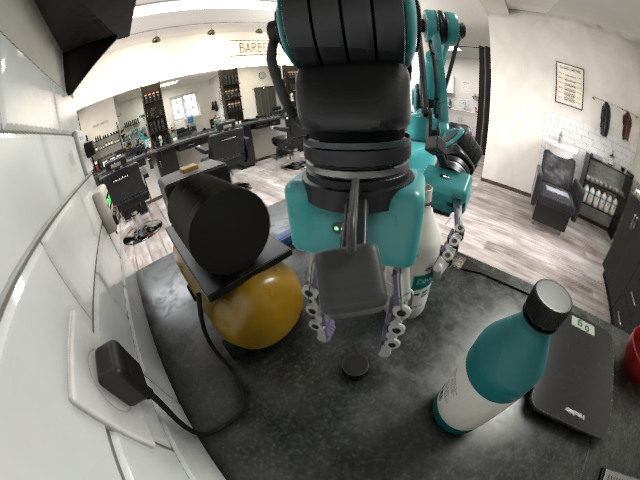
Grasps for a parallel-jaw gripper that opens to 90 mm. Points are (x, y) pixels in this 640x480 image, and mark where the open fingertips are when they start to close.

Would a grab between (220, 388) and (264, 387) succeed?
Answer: Yes

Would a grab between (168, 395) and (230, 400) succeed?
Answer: No

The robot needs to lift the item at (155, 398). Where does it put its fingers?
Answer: [[230, 391], [254, 393]]

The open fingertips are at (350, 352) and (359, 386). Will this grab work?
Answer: Yes

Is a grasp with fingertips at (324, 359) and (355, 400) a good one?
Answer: No

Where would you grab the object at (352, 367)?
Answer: [[334, 368], [376, 370]]

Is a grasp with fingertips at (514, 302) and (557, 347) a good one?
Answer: Yes

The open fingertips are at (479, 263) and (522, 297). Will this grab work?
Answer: No

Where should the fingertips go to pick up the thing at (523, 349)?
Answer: [[505, 291], [556, 369]]

